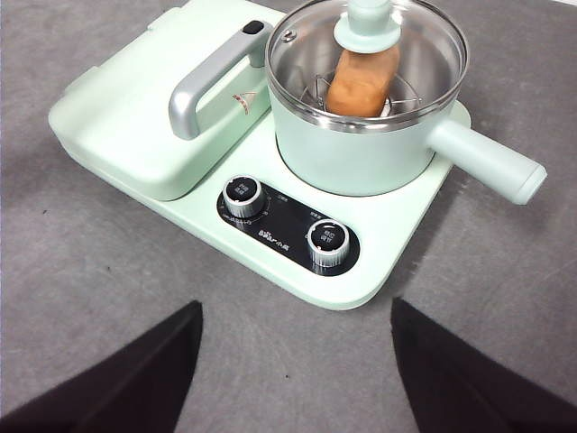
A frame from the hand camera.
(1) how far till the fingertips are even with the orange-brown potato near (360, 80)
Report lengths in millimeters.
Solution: 231
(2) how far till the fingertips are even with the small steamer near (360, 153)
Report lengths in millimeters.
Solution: 198
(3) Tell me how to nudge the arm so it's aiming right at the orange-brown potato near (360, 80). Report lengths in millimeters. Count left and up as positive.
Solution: (-50, 55)
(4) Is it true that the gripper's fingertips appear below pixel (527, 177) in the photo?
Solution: yes
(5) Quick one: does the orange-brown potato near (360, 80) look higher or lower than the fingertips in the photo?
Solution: higher
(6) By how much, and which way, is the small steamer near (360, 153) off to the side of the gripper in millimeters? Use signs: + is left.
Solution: -48
